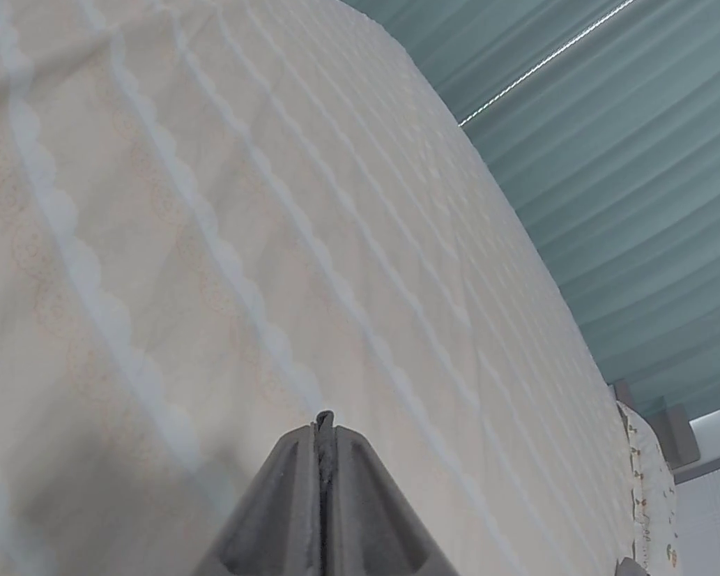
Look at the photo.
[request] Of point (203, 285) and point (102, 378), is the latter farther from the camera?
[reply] No
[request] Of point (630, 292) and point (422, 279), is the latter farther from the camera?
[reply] No
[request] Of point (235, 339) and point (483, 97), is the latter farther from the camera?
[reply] Yes
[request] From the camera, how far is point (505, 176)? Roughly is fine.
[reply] Roughly 1.37 m
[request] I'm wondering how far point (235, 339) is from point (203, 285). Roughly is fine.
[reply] Roughly 0.03 m
